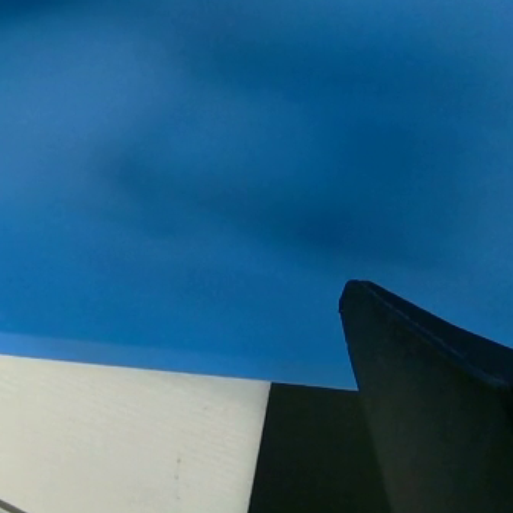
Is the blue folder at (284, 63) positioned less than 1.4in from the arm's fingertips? Nope
